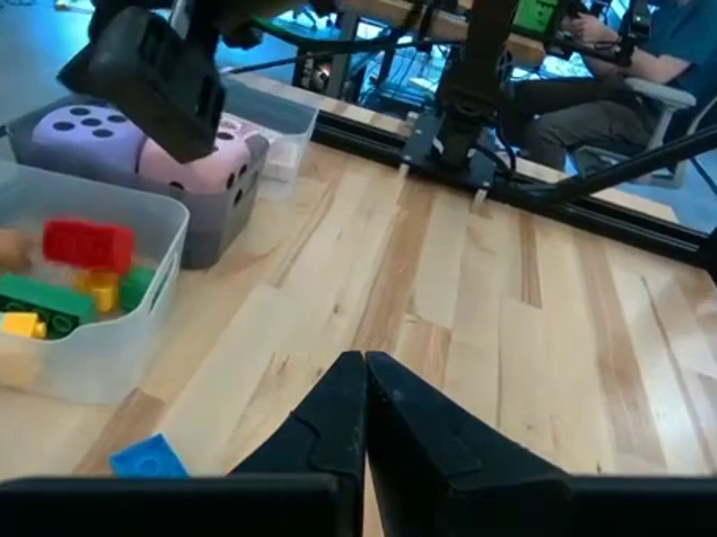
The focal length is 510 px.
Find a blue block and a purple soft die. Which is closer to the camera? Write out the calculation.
Blue block: pixel (150, 460), depth ≈ 29.5 cm
Purple soft die: pixel (90, 127), depth ≈ 43.6 cm
Comparison: 29.5 < 43.6
Answer: blue block
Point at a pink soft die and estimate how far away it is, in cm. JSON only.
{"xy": [209, 175], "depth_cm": 44.6}
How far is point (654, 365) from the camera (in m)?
0.481
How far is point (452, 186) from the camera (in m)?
0.692
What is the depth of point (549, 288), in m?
0.547
